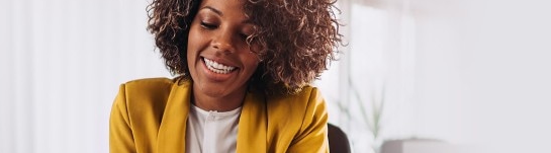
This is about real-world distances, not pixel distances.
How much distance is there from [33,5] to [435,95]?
6.64ft

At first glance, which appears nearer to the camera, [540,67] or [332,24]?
[332,24]

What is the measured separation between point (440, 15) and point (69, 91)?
188cm

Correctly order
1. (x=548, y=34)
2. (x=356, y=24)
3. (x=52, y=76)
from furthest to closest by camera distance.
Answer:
1. (x=356, y=24)
2. (x=52, y=76)
3. (x=548, y=34)

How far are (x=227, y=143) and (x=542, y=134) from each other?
3.77 ft

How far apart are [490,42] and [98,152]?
205cm

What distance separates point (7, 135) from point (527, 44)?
2.40 metres

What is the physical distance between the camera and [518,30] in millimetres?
2499

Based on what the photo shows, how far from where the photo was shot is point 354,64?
16.9 ft

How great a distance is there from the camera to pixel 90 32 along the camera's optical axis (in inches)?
162

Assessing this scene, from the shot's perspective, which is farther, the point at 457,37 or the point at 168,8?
the point at 457,37

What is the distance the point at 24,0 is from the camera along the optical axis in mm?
3820

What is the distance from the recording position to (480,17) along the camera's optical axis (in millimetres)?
3880

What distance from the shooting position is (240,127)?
4.70ft

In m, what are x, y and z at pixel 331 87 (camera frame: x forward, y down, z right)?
(5.05, 0.07, 0.34)

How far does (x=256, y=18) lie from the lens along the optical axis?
4.64 ft

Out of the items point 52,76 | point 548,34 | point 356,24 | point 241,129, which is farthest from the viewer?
point 356,24

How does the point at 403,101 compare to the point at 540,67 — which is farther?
the point at 403,101

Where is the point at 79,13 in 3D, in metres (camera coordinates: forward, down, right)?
(4.05, -0.29, -0.90)

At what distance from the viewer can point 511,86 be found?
2.58m

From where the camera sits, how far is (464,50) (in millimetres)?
4152

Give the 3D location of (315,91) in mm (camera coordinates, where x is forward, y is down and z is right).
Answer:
(1505, 27, 74)

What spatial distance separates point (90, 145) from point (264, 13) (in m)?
2.96
